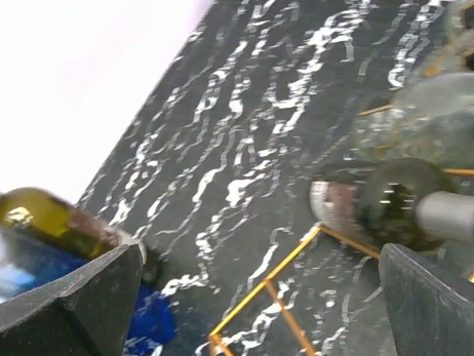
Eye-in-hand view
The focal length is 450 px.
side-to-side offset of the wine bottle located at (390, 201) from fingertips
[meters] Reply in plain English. Taken left-right from the claw, the wine bottle located at (390, 201) is located 0.096 m right.
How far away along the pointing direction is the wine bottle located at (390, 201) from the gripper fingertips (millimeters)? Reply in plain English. In the pointing direction, the distance still to close between the jaws and the wine bottle located at (390, 201) is 111 mm.
